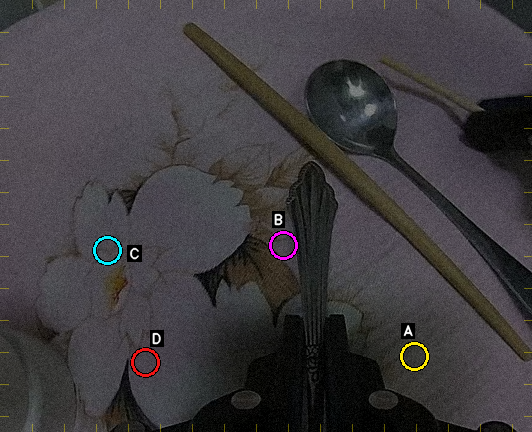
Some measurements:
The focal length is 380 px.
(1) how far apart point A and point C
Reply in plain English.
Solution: The distance from point A to point C is 12.1 centimeters.
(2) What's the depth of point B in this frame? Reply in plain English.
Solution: The distance between the lens and point B is 13.6 centimeters.
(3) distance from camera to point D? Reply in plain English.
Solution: In this image, the depth of point D is roughly 11.8 centimeters.
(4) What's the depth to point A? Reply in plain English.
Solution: The distance between the lens and point A is 11.1 centimeters.
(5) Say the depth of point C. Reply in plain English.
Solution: The estimated depth of point C from the camera is 14.1 centimeters.
